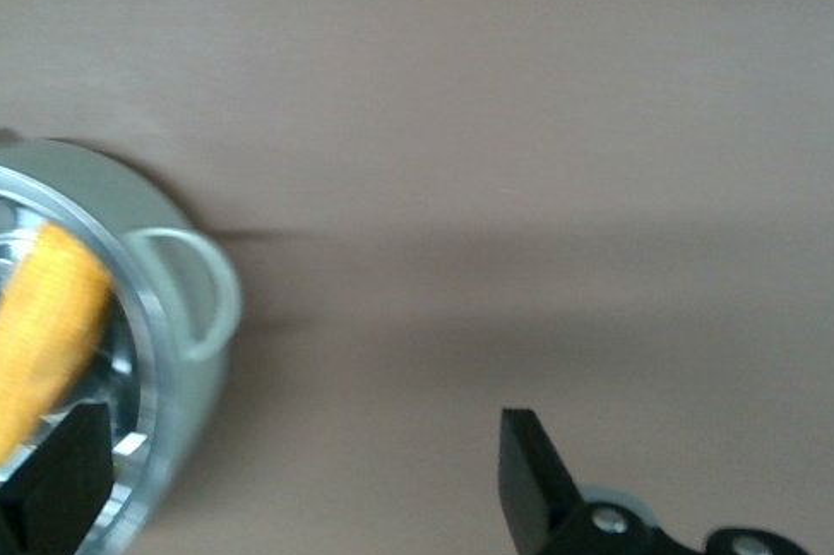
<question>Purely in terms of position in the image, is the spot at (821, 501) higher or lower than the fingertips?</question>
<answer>Lower.</answer>
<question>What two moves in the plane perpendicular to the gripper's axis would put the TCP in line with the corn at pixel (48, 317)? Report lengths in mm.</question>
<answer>162 mm to the left, then 42 mm down.</answer>
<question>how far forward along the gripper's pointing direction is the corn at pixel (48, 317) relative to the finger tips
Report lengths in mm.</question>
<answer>About 211 mm.</answer>
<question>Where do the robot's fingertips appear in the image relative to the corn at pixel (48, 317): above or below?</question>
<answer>Below.</answer>
